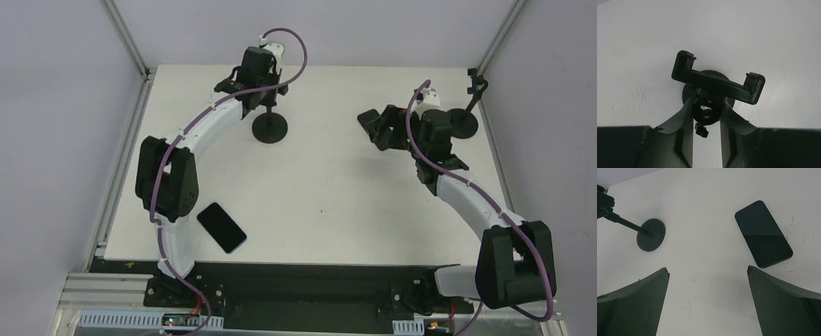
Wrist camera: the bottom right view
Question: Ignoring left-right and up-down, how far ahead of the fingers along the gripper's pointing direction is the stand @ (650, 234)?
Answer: 23.6 centimeters ahead.

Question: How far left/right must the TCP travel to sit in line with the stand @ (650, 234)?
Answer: My estimate is 18.3 centimeters to the left.

